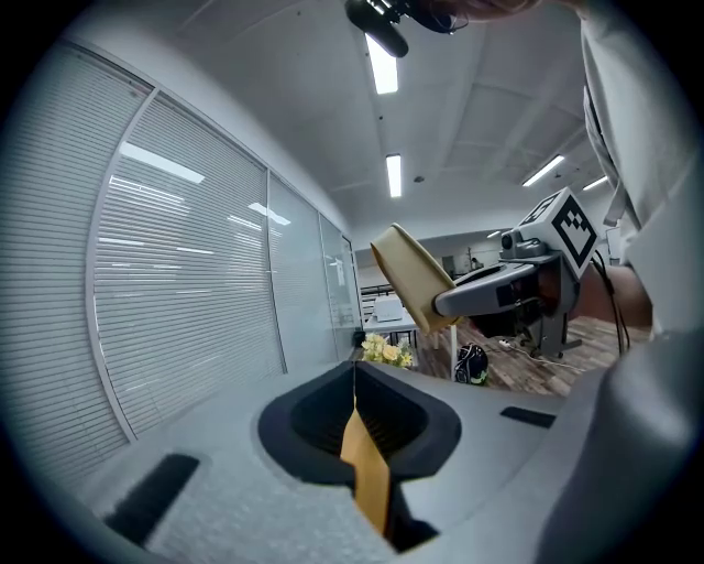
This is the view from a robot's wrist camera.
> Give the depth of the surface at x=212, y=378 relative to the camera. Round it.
60 cm
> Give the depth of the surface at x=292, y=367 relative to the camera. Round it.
125 cm
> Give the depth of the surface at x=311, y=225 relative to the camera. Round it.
199 cm
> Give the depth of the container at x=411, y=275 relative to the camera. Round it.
18 cm
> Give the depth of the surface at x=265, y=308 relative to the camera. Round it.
109 cm
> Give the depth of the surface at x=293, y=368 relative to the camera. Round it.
125 cm
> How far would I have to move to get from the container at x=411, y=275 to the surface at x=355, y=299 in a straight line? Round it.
360 cm
